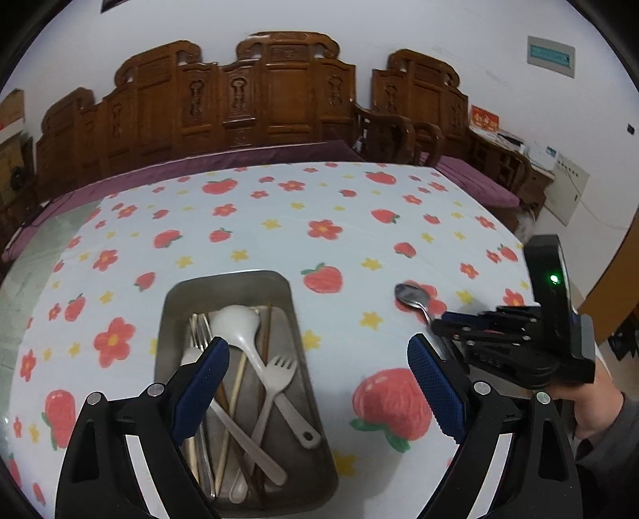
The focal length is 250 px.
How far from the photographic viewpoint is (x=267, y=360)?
22.0cm

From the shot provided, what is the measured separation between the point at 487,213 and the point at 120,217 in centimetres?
86.7

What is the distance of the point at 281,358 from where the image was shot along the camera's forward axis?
0.728ft

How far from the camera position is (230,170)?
1.826 feet

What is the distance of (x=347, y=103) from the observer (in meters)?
1.052

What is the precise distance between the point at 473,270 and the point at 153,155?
1.388 metres

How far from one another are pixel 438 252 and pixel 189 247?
0.389 meters

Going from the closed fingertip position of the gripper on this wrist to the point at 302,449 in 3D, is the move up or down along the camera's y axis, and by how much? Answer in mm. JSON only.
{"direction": "down", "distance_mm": 111}

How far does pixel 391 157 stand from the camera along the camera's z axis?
2.635 feet

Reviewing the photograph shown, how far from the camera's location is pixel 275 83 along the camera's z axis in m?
0.933

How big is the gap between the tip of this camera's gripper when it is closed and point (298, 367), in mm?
106

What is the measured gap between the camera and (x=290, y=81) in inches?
37.09

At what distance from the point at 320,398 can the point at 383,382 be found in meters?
0.062

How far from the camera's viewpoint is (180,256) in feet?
1.049

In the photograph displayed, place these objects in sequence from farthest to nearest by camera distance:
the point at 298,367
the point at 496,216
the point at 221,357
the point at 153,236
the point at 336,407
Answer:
the point at 496,216 > the point at 153,236 > the point at 298,367 > the point at 336,407 > the point at 221,357

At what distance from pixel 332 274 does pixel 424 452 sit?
9.18 inches

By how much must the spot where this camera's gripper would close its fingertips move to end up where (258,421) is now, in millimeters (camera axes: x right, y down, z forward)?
(-50, 89, 41)

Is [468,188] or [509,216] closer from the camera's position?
[468,188]

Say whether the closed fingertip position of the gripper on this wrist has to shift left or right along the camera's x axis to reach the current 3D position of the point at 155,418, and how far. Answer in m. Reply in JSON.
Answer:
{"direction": "left", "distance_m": 0.050}

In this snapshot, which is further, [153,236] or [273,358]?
[153,236]

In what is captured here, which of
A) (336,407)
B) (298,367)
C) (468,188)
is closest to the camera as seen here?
(336,407)

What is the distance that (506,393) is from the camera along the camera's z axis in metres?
0.191

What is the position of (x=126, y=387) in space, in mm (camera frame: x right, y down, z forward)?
(-199, 120, 174)

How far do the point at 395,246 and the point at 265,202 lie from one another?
0.246 metres

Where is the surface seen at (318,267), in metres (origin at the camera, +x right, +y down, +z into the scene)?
(-0.001, -0.005, 0.319)

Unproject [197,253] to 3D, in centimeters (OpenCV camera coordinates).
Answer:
(-17.8, -2.7, 32.7)

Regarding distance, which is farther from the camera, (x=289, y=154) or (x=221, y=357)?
(x=289, y=154)
